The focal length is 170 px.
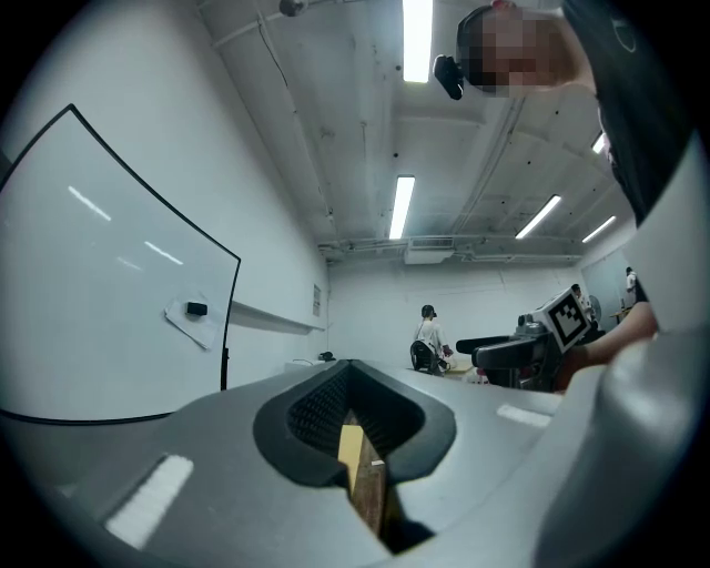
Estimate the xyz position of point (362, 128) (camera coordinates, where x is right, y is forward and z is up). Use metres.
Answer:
(0.105, 1.545, 1.807)

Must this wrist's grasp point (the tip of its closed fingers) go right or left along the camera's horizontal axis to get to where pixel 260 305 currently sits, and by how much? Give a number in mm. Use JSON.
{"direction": "left", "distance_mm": 863}

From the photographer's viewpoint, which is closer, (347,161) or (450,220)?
(347,161)

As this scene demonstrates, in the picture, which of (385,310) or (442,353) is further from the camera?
(385,310)

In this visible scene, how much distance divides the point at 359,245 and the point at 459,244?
2316mm

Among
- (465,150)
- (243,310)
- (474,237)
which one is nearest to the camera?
(243,310)

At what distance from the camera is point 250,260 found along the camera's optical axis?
1.309m

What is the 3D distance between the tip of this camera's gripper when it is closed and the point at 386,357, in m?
3.606

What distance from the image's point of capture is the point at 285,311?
74.18 inches

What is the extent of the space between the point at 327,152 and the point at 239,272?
1802 millimetres

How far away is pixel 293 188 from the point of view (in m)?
2.055

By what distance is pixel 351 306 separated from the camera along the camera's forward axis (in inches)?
148.34

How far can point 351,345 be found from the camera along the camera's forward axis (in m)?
3.464

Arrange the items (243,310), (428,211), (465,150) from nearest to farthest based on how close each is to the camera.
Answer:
(243,310), (465,150), (428,211)

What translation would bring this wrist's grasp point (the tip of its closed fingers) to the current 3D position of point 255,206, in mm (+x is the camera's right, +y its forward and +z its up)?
(-933, 1265, 765)

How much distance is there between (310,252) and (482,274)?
163.18 inches

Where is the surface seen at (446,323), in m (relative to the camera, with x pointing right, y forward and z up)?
(2.083, 3.389, -0.933)

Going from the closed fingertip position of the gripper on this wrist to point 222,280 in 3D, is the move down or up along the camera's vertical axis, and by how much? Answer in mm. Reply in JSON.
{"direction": "up", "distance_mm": 63}

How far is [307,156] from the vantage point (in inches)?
60.77

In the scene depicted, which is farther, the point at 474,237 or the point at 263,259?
the point at 474,237

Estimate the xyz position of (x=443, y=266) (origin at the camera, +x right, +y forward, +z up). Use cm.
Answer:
(222.7, 383.2, 37.1)

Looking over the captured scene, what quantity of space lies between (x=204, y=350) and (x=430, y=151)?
3.058 m

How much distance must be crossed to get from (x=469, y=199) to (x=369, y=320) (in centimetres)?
316.3

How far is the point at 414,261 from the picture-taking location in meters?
3.691

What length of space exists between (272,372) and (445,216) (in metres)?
3.908

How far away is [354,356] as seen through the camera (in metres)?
3.370

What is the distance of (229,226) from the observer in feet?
3.443
